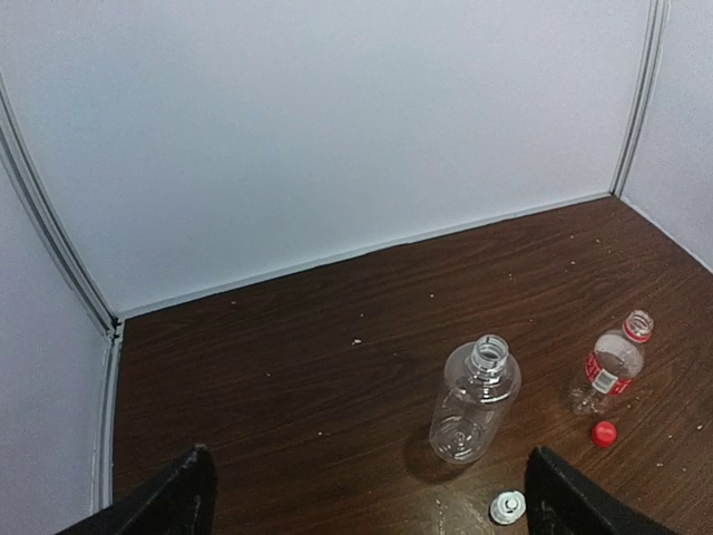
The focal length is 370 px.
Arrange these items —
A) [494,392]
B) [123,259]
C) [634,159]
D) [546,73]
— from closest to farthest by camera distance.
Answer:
1. [494,392]
2. [123,259]
3. [546,73]
4. [634,159]

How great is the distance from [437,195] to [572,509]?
2.067 feet

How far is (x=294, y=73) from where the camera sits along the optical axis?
1.478ft

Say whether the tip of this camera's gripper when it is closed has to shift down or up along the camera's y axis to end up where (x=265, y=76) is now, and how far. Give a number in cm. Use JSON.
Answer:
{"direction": "up", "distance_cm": 32.5}

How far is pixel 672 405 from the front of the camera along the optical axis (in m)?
0.377

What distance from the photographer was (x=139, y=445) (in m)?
0.384

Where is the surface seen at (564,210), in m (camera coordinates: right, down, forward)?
(0.436, -0.152, 0.738)

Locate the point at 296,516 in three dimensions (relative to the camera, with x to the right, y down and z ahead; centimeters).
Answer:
(-7.2, 24.5, 33.0)

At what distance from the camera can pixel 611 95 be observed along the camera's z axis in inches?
25.00

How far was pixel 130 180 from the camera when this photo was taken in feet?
1.488

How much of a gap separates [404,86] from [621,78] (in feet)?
1.768

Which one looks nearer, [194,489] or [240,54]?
[194,489]

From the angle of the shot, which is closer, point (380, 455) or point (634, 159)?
point (380, 455)

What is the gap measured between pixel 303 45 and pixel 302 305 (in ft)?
1.236

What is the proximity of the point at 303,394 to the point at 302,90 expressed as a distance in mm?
403

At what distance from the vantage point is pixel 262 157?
1.670 ft

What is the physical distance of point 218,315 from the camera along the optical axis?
0.550 m

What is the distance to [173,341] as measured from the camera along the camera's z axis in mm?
513

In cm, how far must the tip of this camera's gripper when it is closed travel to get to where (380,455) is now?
32.1

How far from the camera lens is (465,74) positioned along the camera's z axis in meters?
0.525

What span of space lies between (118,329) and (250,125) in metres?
0.409

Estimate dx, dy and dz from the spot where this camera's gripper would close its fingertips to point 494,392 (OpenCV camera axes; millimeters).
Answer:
(101, 38, 185)

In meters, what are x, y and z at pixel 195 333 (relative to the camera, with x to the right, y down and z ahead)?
(-0.260, 0.083, 0.526)

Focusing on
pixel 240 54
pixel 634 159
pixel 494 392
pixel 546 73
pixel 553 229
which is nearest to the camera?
pixel 494 392

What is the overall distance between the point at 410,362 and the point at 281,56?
0.441 m

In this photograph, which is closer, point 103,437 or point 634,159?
point 103,437

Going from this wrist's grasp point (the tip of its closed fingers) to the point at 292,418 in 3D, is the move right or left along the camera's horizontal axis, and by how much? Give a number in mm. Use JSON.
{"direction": "left", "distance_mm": 89}
